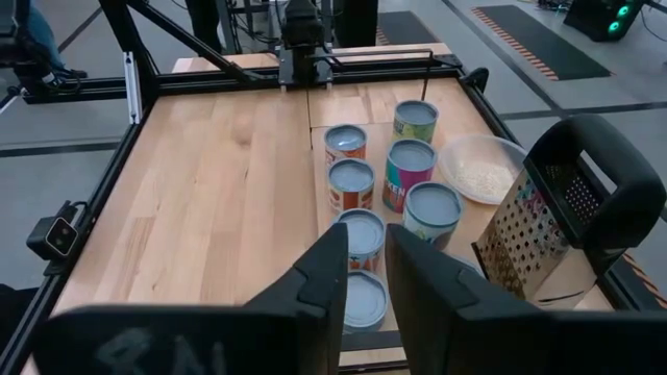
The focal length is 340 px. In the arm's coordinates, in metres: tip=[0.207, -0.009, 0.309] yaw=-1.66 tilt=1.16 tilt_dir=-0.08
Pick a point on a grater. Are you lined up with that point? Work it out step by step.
Grater: at (564, 227)
Going straight down, the gripper lands: below the picture
Offset right in the picture ≈ 0.192 m
Offset up in the picture ≈ 0.121 m
Picture right, in the arm's axes = (cos(yaw), sin(yaw)) = (cos(-1.66), sin(-1.66)) = (-0.089, -0.996)
Picture up, in the arm's axes = (-sin(yaw), cos(yaw)) = (0.996, -0.089)
Move = offset right * picture right + offset up * picture up = 0.192 * (-0.089, -0.996) + 0.121 * (0.996, -0.089) = (0.103, -0.202) m
Goal = tip + move = (0.207, -0.009) + (0.103, -0.202) = (0.310, -0.211) m
Length of the move = sqrt(0.103^2 + (-0.202)^2) = 0.227 m
Lined up (within 0.02 m)? 0.227 >= 0.02, so no
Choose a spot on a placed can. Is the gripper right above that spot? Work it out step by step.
Placed can: at (350, 173)
Going straight down, the gripper lands: below the picture
Offset right in the picture ≈ 0.010 m
Offset up in the picture ≈ 0.276 m
Picture right, in the arm's axes = (cos(yaw), sin(yaw)) = (cos(-1.66), sin(-1.66)) = (-0.089, -0.996)
Picture up, in the arm's axes = (-sin(yaw), cos(yaw)) = (0.996, -0.089)
Move = offset right * picture right + offset up * picture up = 0.010 * (-0.089, -0.996) + 0.276 * (0.996, -0.089) = (0.274, -0.035) m
Goal = tip + move = (0.207, -0.009) + (0.274, -0.035) = (0.481, -0.044) m
Length of the move = sqrt(0.274^2 + (-0.035)^2) = 0.276 m
Lined up (within 0.02 m)? 0.276 >= 0.02, so no
